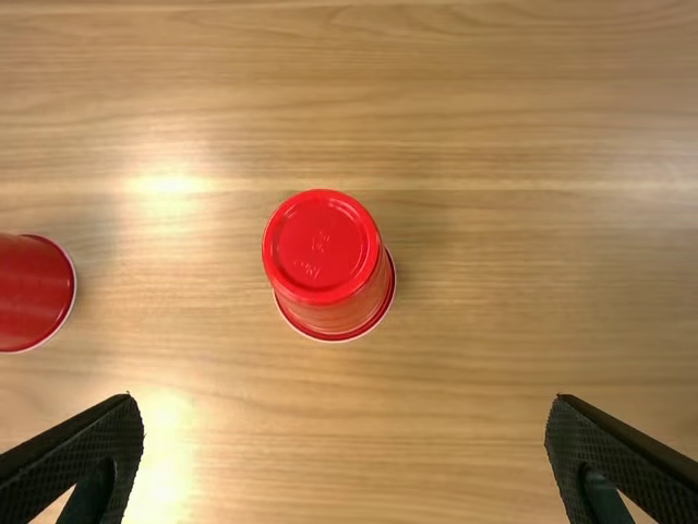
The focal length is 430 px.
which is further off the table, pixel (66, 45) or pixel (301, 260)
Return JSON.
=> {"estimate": "pixel (301, 260)"}
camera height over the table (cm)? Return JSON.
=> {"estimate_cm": 32.7}
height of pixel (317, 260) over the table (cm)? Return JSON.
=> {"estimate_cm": 11.2}
